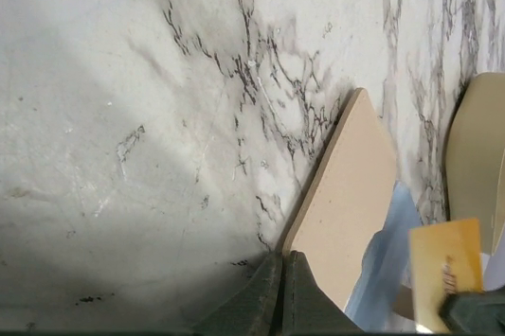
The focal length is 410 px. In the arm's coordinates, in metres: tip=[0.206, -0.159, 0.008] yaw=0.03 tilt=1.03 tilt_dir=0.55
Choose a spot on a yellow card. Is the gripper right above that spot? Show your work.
Yellow card: pixel (444, 243)
Going straight down, the gripper lands at: (275, 256)
Offset right in the image ≈ 0.096 m
Offset up in the image ≈ -0.028 m, after correcting for the viewing angle (in raw pixels, the point is above the landing spot)
Image right, in the arm's axes = (cos(yaw), sin(yaw)) = (cos(0.03), sin(0.03)) = (1.000, 0.030)
Image up, in the arm's axes = (-sin(yaw), cos(yaw)) = (-0.030, 1.000)
Move = offset right · image right + offset up · image up = 0.096 · (1.000, 0.030) + (-0.028) · (-0.030, 1.000) = (0.097, -0.025) m
New position = tip + move = (0.206, -0.159) + (0.097, -0.025) = (0.303, -0.184) m
Length of the move = √(0.097² + (-0.025)²) = 0.100 m
Lined up (within 0.02 m)? 0.100 ≥ 0.02, so no
